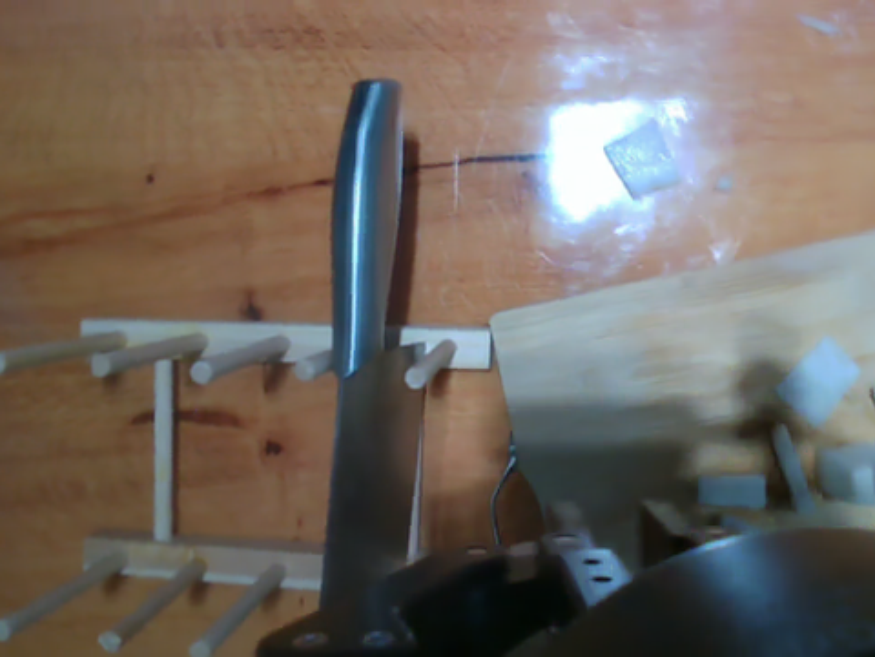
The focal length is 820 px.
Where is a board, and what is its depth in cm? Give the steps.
Location: (646, 364)
Edges: (764, 258), (811, 472)
Size in the image = √((811 − 764)² + (472 − 258)²) = 219 px
Actual size ≈ 10.3 cm
Distance = focal length × actual size ÷ size in the image = 820 × 10.3 ÷ 219 = 38.6 cm
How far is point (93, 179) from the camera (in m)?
0.438
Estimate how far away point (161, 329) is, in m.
0.423
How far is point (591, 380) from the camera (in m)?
0.400
